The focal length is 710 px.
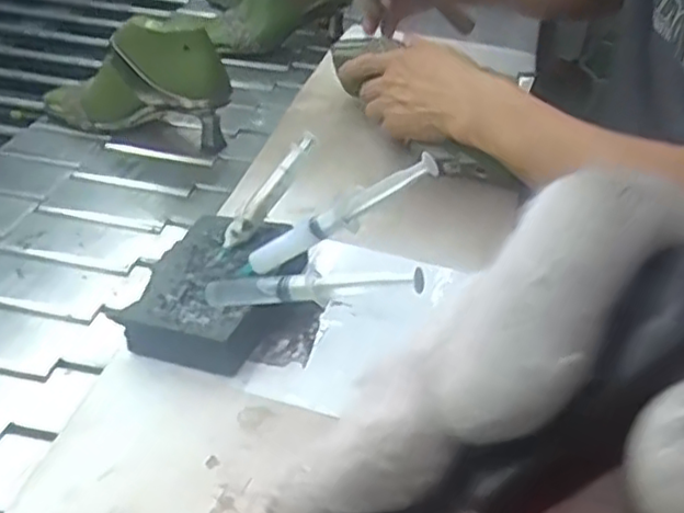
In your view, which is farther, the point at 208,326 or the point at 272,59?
the point at 272,59

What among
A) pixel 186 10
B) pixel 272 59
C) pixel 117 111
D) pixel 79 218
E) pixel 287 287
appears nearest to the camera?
pixel 287 287

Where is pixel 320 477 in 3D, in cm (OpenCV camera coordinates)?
(-1.2, 13.0, 41.5)

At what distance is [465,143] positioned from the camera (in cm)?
64.1

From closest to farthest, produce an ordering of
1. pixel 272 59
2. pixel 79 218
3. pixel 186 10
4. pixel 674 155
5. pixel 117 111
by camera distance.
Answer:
pixel 674 155 → pixel 79 218 → pixel 117 111 → pixel 272 59 → pixel 186 10

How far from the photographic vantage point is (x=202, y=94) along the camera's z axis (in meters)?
0.786

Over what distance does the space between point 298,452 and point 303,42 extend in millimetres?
810

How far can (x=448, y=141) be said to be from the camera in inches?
25.85

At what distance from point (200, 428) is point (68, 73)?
684 millimetres

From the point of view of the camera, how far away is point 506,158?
1.980 feet

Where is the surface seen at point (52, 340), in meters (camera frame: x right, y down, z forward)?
(-0.225, 0.068, 0.589)

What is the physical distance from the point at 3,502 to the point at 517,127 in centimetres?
45.1

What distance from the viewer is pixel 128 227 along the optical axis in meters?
0.714

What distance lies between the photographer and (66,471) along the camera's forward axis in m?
0.424

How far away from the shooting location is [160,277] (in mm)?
506

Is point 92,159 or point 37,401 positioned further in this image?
point 92,159

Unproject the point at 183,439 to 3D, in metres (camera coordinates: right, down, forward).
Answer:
(-0.094, 0.111, 0.438)

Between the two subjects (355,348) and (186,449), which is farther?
(355,348)

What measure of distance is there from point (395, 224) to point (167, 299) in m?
0.229

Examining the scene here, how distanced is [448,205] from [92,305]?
32.4cm

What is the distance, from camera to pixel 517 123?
22.50 inches

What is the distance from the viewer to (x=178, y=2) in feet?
3.987

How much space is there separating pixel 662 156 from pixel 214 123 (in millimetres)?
476
